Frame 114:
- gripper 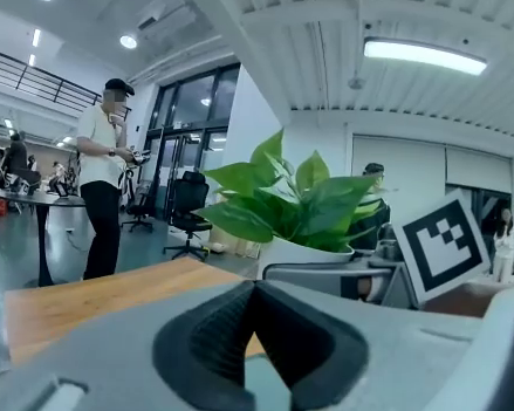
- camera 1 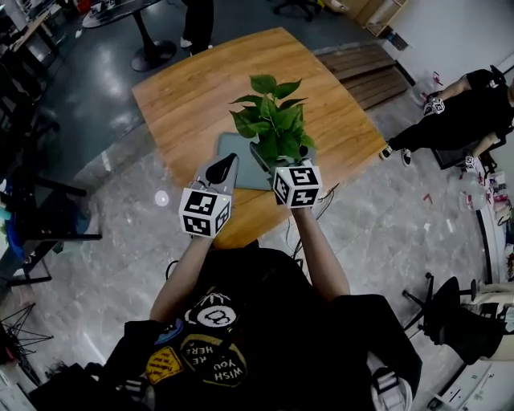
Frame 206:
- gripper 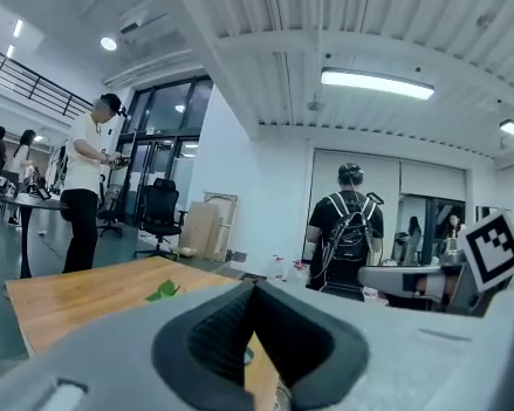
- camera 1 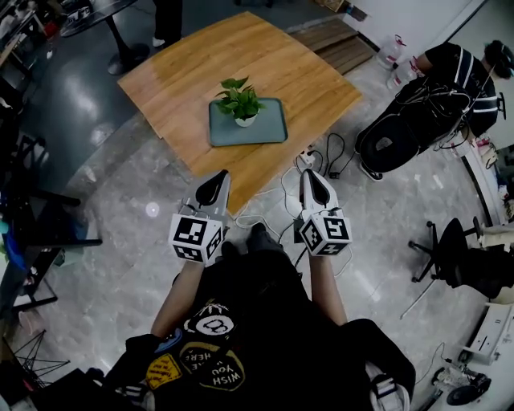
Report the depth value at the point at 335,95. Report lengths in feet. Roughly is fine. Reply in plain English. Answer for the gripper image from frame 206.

Depth: 7 feet.

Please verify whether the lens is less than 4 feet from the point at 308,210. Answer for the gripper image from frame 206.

No

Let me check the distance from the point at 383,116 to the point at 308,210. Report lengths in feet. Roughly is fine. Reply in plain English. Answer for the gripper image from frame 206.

Roughly 7 feet in a straight line.

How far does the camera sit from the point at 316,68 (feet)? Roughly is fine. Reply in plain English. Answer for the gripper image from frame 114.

It's about 6 feet away.

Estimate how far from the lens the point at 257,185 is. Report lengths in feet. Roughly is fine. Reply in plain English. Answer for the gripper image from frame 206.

Roughly 11 feet from the viewpoint.

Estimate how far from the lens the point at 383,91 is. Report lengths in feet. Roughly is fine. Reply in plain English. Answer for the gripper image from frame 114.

Roughly 6 feet.

